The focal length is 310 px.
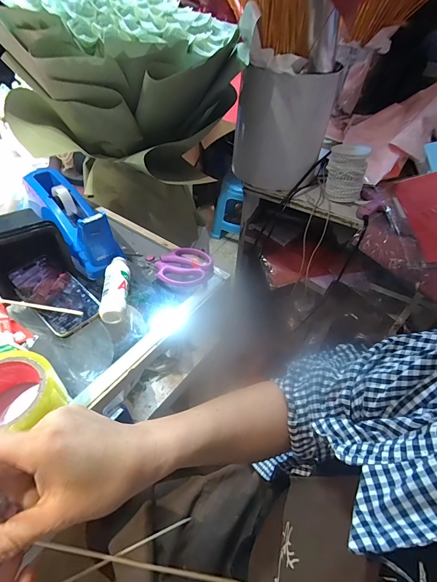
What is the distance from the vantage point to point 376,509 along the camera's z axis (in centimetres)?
19.7

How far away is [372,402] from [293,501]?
12.1cm

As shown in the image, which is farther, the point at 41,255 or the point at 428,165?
the point at 428,165

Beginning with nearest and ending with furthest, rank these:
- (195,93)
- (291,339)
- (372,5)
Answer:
(195,93), (372,5), (291,339)

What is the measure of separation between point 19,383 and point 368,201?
79.8 centimetres

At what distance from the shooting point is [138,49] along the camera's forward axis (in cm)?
49.4

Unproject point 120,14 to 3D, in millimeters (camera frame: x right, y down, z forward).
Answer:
(-160, -451, 511)

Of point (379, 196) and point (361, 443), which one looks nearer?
point (361, 443)

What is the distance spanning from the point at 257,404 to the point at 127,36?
57.5 centimetres

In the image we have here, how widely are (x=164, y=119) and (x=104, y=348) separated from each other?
42.0 cm

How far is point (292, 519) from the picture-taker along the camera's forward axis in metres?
0.281

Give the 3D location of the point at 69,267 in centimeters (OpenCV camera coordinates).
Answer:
(-23.0, -3.7, 48.3)

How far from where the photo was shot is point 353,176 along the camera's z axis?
74.4 cm

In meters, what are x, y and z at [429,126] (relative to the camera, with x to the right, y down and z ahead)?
(0.551, -0.431, 0.822)

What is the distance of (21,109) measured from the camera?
0.585m

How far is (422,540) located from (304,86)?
76.2 cm

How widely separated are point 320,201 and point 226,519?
695 mm

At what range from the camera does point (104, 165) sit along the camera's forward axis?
74.7cm

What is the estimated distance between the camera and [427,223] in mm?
720

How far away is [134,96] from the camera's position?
53.3cm

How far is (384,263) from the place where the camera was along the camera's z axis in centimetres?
72.4

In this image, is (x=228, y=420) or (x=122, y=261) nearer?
(x=228, y=420)

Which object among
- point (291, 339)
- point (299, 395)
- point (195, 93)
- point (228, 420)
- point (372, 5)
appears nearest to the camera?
point (228, 420)
